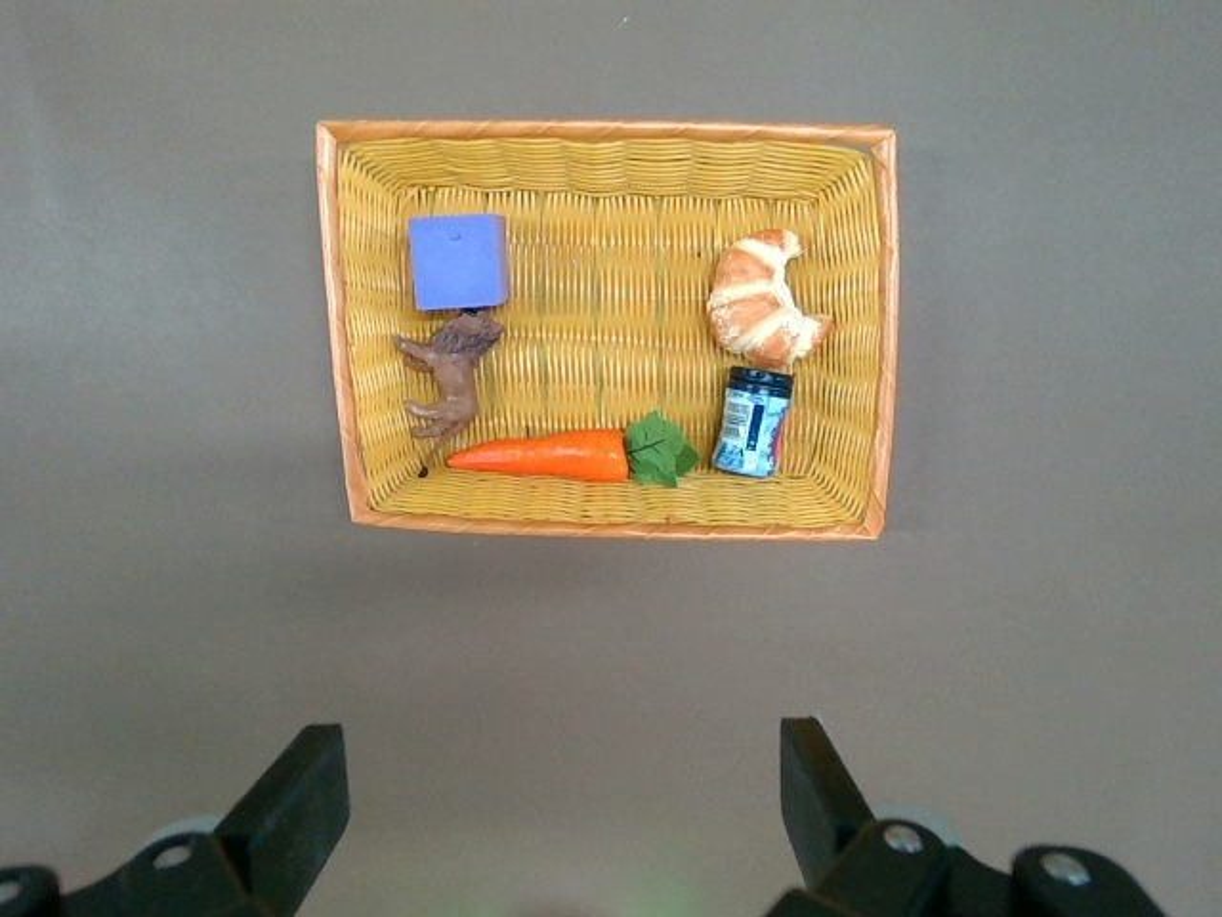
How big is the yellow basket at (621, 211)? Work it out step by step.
Physical span: about 39.4 cm
Edge pixels: (331, 328), (896, 332)
Span in the image = sqrt((896 - 331)^2 + (332 - 328)^2) = 565 px
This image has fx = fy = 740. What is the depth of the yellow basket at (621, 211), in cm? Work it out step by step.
Distance = focal length * physical span / span in the image = 740 * 39.4 / 565 = 51.6 cm
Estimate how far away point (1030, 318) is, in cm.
56.5
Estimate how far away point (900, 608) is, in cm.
60.2
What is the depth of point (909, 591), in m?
0.60
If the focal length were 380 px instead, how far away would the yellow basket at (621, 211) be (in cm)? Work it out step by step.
Distance = focal length * physical span / span in the image = 380 * 39.4 / 565 = 26.5 cm
